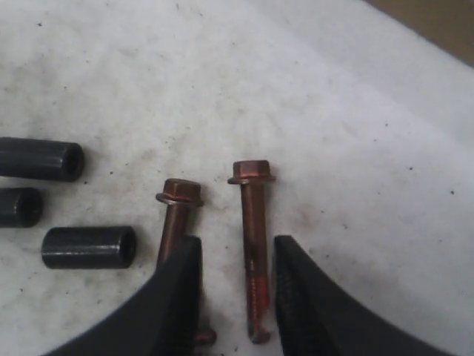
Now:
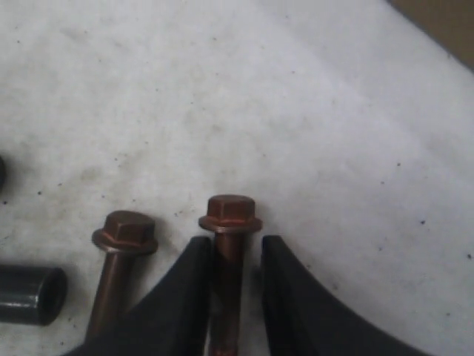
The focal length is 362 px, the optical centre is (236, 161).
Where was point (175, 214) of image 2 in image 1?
[215, 180]
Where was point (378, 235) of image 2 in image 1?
[375, 182]
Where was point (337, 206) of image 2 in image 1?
[340, 162]
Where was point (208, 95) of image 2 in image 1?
[232, 86]
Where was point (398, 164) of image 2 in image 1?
[386, 124]
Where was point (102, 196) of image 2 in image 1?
[158, 171]
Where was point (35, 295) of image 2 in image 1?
[117, 244]
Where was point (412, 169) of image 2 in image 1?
[398, 128]
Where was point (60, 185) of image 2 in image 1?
[126, 165]
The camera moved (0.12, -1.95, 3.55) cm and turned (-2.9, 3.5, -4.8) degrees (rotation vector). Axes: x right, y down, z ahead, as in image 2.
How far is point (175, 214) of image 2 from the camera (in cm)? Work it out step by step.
In image 1: (215, 180)
Lens distortion: small
Corrected for the turn = (215, 180) rotated by (2.9, -3.5, 4.8) degrees = (192, 159)
Disparity in y = 159 − 214 = -55 px
Pixels from centre = 159 − 161 = -2 px
Depth = (focal length × move down − pixels from centre × move ahead) / disparity = (362 × (-1.95) − (-2) × 3.55) / (-55) = (-705.9 − (-7.1)) / (-55) = -698.8 / (-55) = 12.7 cm
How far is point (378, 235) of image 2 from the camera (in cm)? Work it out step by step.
In image 1: (375, 182)
Lens distortion: small
Corrected for the turn = (375, 182) rotated by (2.9, -3.5, 4.8) degrees = (348, 174)
Disparity in y = 174 − 235 = -61 px
Pixels from centre = 174 − 161 = 13 px
Depth = (focal length × move down − pixels from centre × move ahead) / disparity = (362 × (-1.95) − 13 × 3.55) / (-61) = (-705.9 − 46.15) / (-61) = -752.05 / (-61) = 12.3 cm
